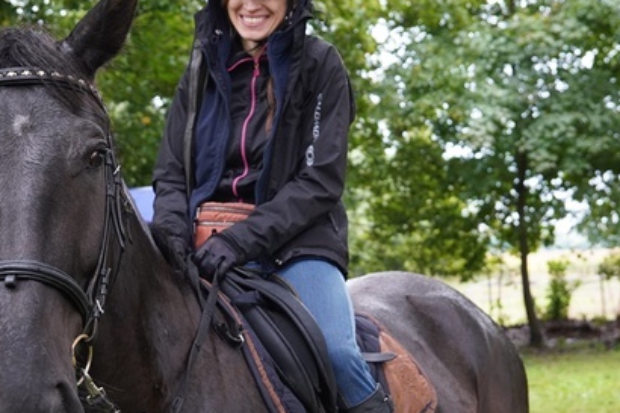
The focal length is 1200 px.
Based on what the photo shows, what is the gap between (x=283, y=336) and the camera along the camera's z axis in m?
3.74

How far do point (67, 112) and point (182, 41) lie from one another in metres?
16.0

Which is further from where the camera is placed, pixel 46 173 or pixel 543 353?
pixel 543 353

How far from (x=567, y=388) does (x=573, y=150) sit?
859cm

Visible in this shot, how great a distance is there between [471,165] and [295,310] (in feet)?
85.1

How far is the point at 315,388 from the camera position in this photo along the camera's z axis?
148 inches

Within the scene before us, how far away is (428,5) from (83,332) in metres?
26.6

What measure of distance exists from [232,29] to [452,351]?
79.1 inches

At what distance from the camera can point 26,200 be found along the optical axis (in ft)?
8.60

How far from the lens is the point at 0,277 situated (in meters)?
2.56

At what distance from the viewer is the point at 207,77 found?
13.0 feet

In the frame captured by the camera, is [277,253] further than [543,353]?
No

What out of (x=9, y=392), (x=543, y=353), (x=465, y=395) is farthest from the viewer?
(x=543, y=353)

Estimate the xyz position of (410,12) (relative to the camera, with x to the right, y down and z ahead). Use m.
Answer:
(2.41, -4.65, 28.95)

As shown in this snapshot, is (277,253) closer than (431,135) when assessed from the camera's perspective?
Yes

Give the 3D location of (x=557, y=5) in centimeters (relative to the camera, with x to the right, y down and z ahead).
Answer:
(589, -480, 2887)

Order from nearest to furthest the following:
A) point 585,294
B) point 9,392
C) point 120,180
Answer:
point 9,392
point 120,180
point 585,294

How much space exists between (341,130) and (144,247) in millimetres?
899

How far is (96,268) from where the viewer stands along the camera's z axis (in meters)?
2.81

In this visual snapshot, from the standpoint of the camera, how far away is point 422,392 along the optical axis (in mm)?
4610

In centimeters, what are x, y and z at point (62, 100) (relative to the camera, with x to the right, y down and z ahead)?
(-59, -25, 283)

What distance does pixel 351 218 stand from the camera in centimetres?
3177

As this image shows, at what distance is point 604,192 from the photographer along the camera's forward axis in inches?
1161
